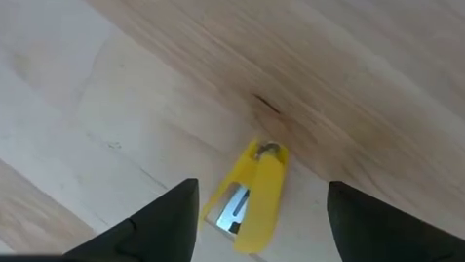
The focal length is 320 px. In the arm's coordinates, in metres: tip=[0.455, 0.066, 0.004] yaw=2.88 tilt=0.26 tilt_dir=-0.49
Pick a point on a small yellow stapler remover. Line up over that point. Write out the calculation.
Small yellow stapler remover: at (248, 218)
Going straight down, the gripper lands at: (267, 190)
Gap right in the picture ~ -0.006 m
Gap up in the picture ~ -0.010 m
Picture right, in the arm's axes = (cos(yaw), sin(yaw)) = (cos(2.88), sin(2.88)) = (-0.966, 0.259)
Picture up, in the arm's axes = (-sin(yaw), cos(yaw)) = (-0.259, -0.966)
Move = gap right * picture right + gap up * picture up = -0.006 * (-0.966, 0.259) + (-0.010) * (-0.259, -0.966) = (0.008, 0.008) m
New position = tip + move = (0.455, 0.066) + (0.008, 0.008) = (0.463, 0.074) m
Length of the move = sqrt(0.008**2 + 0.008**2) = 0.011 m
Already lined up (within 0.02 m)? 0.011 < 0.02, so yes
